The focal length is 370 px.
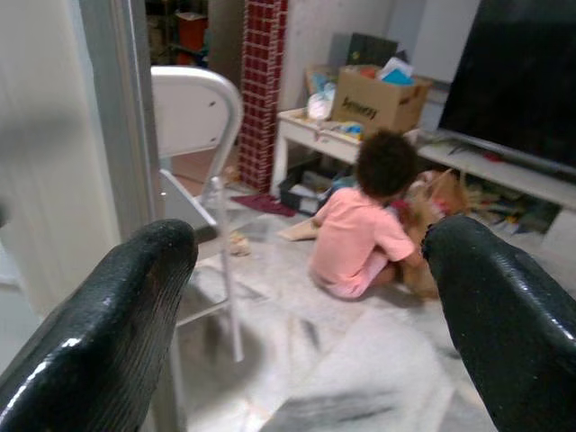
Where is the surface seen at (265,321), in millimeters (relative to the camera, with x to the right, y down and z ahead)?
(-65, 319, 1049)

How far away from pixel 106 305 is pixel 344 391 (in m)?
0.947

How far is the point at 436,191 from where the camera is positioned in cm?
113.3

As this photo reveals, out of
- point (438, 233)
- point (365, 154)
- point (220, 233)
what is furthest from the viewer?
point (365, 154)

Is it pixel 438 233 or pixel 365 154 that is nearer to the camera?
pixel 438 233

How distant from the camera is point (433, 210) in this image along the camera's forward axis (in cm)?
108.9

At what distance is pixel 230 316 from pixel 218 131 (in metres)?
0.454

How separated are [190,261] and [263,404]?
2.856 feet

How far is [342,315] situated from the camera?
108.9 centimetres

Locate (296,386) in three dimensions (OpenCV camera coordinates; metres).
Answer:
(0.020, 0.431, 0.891)

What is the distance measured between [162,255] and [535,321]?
71 mm

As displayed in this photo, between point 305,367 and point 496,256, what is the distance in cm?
94.6

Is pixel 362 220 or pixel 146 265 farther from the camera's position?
pixel 362 220

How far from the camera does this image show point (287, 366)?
934mm

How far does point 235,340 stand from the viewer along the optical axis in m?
0.925

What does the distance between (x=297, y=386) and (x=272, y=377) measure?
6.6 centimetres

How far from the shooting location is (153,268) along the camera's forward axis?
0.072 meters

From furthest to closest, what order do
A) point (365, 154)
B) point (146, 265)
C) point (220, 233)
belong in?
1. point (365, 154)
2. point (220, 233)
3. point (146, 265)

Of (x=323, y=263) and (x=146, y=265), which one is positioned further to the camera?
(x=323, y=263)

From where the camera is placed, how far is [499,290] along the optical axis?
0.224ft

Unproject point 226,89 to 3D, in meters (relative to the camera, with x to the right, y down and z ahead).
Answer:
(-0.102, -0.199, 0.595)

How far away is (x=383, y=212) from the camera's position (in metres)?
0.985

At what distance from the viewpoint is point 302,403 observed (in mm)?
858
